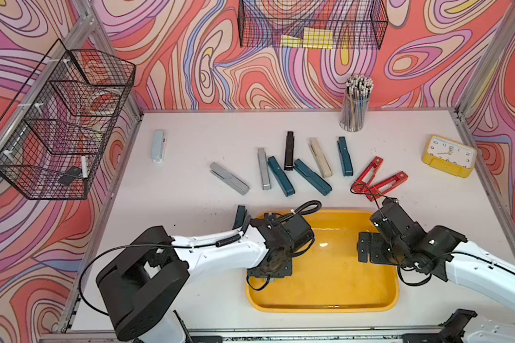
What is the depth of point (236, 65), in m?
1.126
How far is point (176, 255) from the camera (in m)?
0.471
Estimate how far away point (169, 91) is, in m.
1.203
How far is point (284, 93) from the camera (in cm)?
122.3
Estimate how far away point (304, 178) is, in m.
1.041
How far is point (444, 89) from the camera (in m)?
1.221
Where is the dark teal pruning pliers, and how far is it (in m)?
(240, 216), 0.939 m
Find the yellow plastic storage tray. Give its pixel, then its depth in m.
(329, 276), 0.851 m
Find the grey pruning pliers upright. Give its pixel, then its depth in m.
(261, 155), 1.073 m
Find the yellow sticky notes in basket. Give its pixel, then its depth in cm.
(312, 37), 93.4 cm
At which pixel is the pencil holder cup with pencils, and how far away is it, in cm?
(358, 88), 103.8 cm
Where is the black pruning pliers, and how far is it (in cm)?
(289, 148), 108.8 cm
